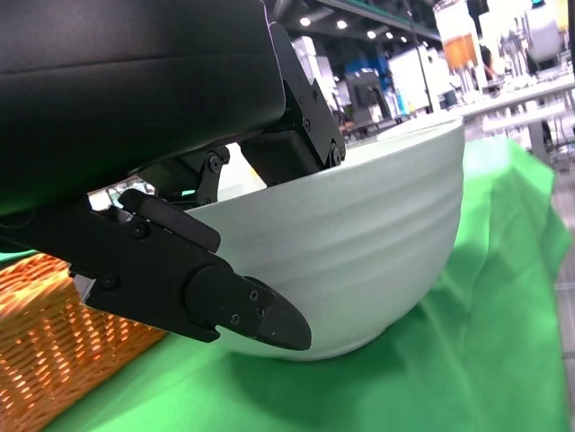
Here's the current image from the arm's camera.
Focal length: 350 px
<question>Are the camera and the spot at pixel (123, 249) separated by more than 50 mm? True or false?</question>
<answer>true</answer>
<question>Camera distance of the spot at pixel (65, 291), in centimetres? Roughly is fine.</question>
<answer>Somewhere near 21 cm.</answer>
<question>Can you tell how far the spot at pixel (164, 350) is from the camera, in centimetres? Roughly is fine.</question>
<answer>It's roughly 27 cm from the lens.</answer>
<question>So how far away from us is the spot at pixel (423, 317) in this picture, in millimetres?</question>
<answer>Roughly 205 mm.</answer>
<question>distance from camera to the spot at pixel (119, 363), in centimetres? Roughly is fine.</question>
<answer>The camera is 26 cm from the spot at pixel (119, 363).</answer>
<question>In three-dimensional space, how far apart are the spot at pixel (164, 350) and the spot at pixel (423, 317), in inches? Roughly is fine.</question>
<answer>Looks like 7 in.</answer>
